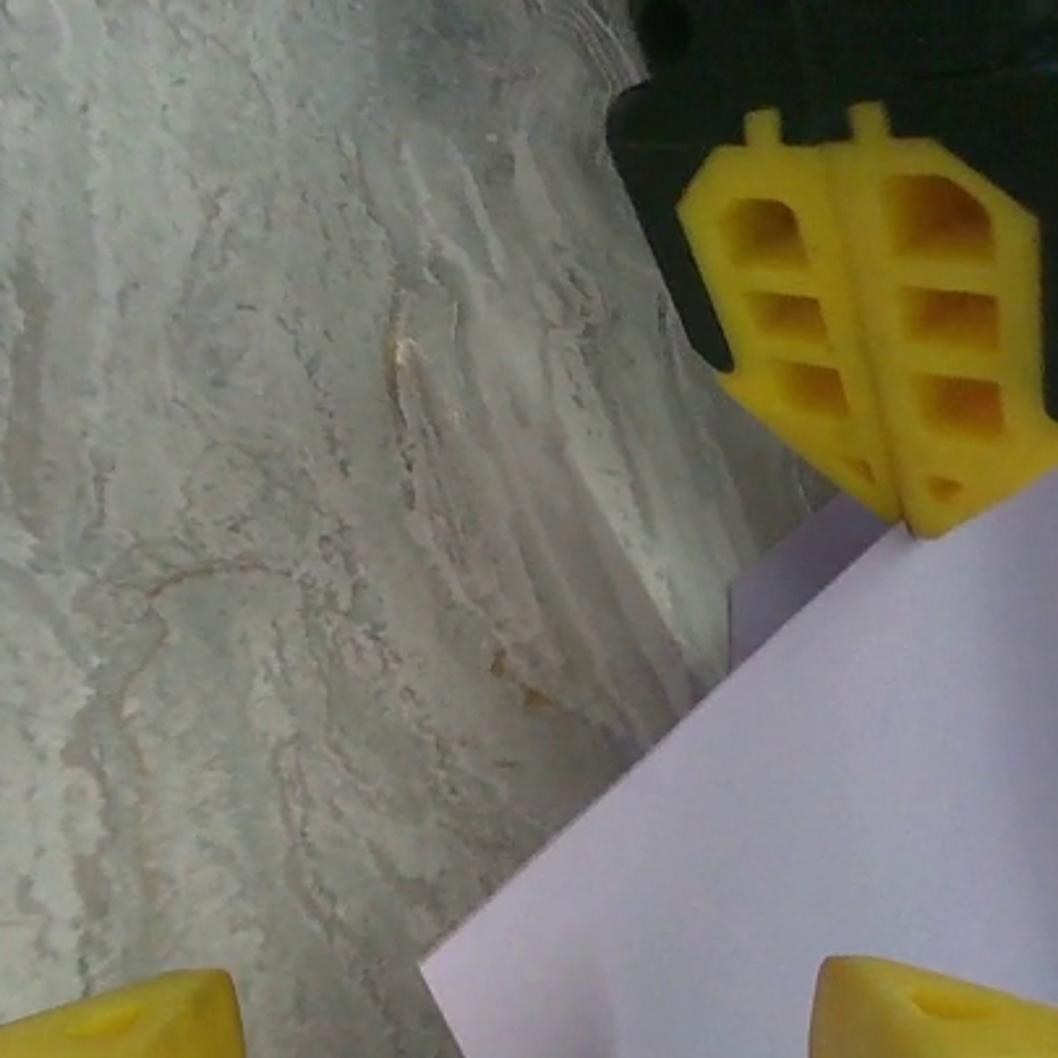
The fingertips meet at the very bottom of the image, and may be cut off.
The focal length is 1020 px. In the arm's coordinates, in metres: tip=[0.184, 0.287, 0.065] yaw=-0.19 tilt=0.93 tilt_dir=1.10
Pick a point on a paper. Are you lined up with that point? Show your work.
Paper: pixel (970, 771)
Spot straight below the gripper: (509, 1019)
Gap right in the image ≈ 0.073 m
Gap up in the image ≈ 0.033 m
Image right, in the arm's axes = (cos(yaw), sin(yaw)) = (cos(-0.19), sin(-0.19)) = (0.982, -0.189)
Image up, in the arm's axes = (-sin(yaw), cos(yaw)) = (0.189, 0.982)
Move = gap right × image right + gap up × image up = 0.073 × (0.982, -0.189) + 0.033 × (0.189, 0.982) = (0.078, 0.019) m
Target = tip + move = (0.184, 0.287) + (0.078, 0.019) = (0.262, 0.306) m
Distance to move = √(0.078² + 0.019²) = 0.080 m
Lined up (within 0.02 m)? 0.080 ≥ 0.02, so no
